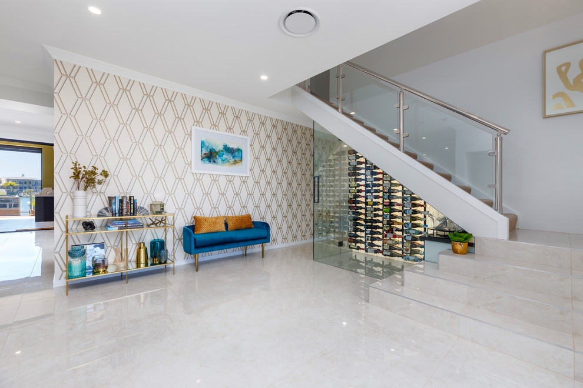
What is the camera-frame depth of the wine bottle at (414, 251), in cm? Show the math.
Opposite edges: (402, 250), (423, 252)
Physical size across the line of sight ~ 27.8 cm
Size in pixels = sqrt((423 - 402)**2 + (252 - 250)**2) = 21 px
Focal length ~ 260 px
Distance = focal length * physical size / size in pixels = 260 * 27.8 / 21 = 344.2 cm
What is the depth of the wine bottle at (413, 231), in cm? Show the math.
Opposite edges: (403, 232), (424, 231)
Physical size across the line of sight ~ 29.1 cm
Size in pixels = sqrt((424 - 403)**2 + (232 - 231)**2) = 21 px
Distance = focal length * physical size / size in pixels = 260 * 29.1 / 21 = 360.3 cm
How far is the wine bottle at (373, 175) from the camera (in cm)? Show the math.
Opposite edges: (365, 174), (382, 173)
Physical size across the line of sight ~ 25.1 cm
Size in pixels = sqrt((382 - 365)**2 + (174 - 173)**2) = 17 px
Distance = focal length * physical size / size in pixels = 260 * 25.1 / 17 = 383.9 cm
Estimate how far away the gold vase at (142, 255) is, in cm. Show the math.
Opposite edges: (141, 242), (141, 267)
Physical size across the line of sight ~ 35.0 cm
Size in pixels = 267 - 242 = 25 px
Distance = focal length * physical size / size in pixels = 260 * 35.0 / 25 = 364.0 cm
